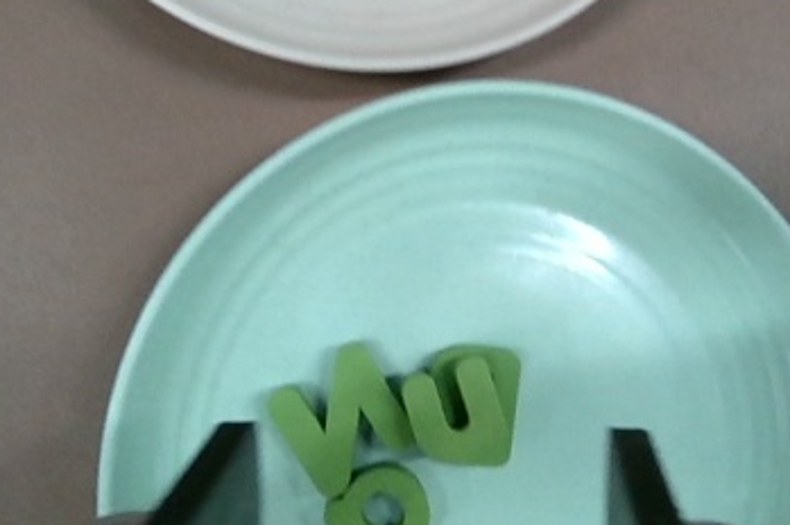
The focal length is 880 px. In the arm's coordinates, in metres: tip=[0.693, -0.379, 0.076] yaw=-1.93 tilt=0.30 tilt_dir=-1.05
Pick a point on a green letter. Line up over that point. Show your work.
Green letter: pixel (361, 392)
Where the gripper would land: (399, 432)
Error right in the picture ≈ -0.010 m
Error up in the picture ≈ 0.010 m
Picture right, in the arm's axes = (cos(yaw), sin(yaw)) = (cos(-1.93), sin(-1.93)) = (-0.352, -0.936)
Picture up, in the arm's axes = (-sin(yaw), cos(yaw)) = (0.936, -0.352)
Move = error right * picture right + error up * picture up = -0.010 * (-0.352, -0.936) + 0.010 * (0.936, -0.352) = (0.013, 0.006) m
Goal = tip + move = (0.693, -0.379) + (0.013, 0.006) = (0.706, -0.373) m
Length of the move = sqrt(0.013^2 + 0.006^2) = 0.014 m
Lined up to begin with (within 0.02 m)? 0.014 < 0.02, so yes
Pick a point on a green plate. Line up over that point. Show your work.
Green plate: pixel (548, 222)
Where the gripper would land: (399, 432)
Error right in the picture ≈ 0.044 m
Error up in the picture ≈ 0.055 m
Picture right, in the arm's axes = (cos(yaw), sin(yaw)) = (cos(-1.93), sin(-1.93)) = (-0.352, -0.936)
Picture up, in the arm's axes = (-sin(yaw), cos(yaw)) = (0.936, -0.352)
Move = error right * picture right + error up * picture up = 0.044 * (-0.352, -0.936) + 0.055 * (0.936, -0.352) = (0.036, -0.061) m
Goal = tip + move = (0.693, -0.379) + (0.036, -0.061) = (0.729, -0.440) m
Length of the move = sqrt(0.036^2 + (-0.061)^2) = 0.071 m
Lined up to begin with (within 0.02 m)? 0.071 >= 0.02, so no
